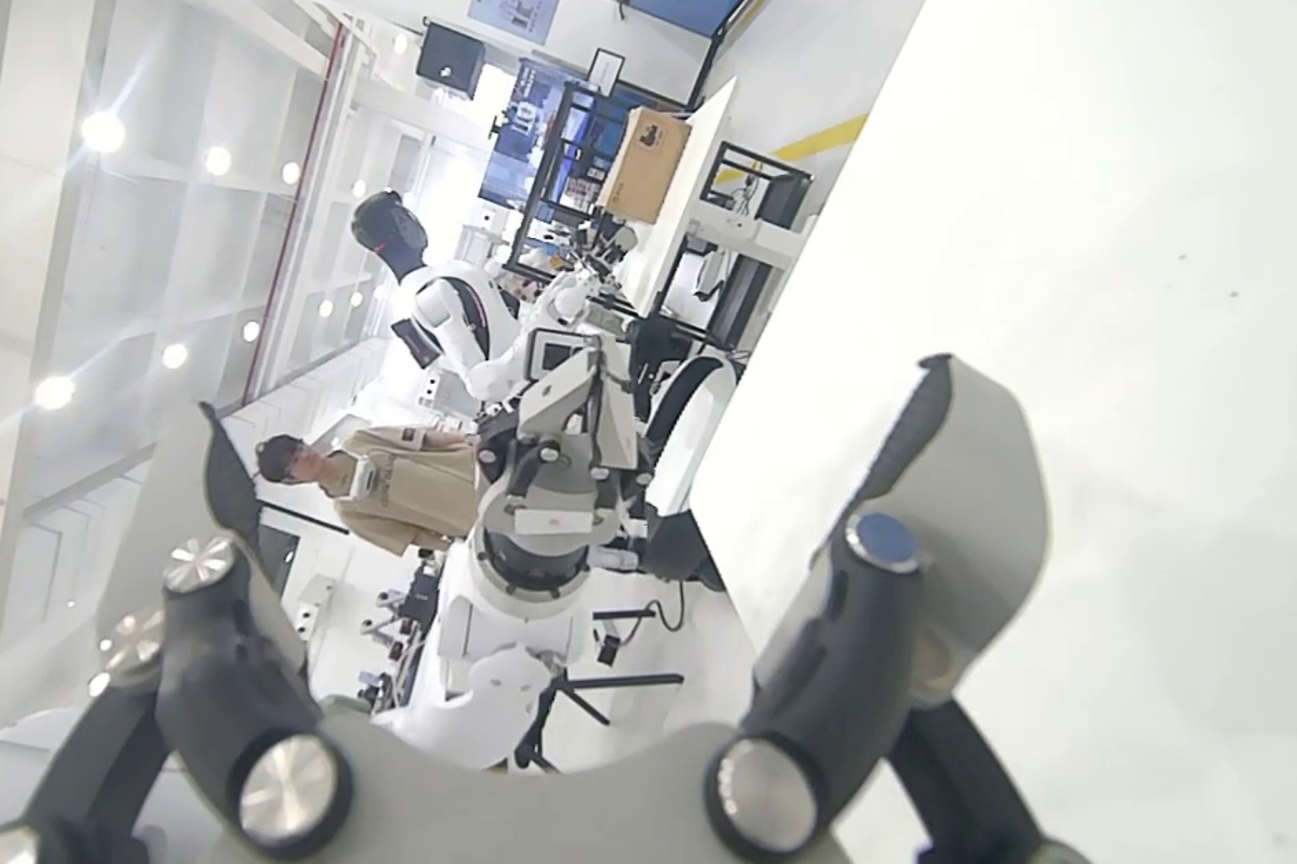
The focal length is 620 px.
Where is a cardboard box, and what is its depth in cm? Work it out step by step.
Pixel: (652, 146)
Opposite edges: (625, 217), (662, 113)
Size in the image = sqrt((662 - 625)^2 + (217 - 113)^2) = 110 px
Actual size ≈ 32.8 cm
Distance = focal length * actual size / size in the image = 620 * 32.8 / 110 = 184.9 cm
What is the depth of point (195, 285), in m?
4.368
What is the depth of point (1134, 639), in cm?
19.8
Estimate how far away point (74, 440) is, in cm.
380.3
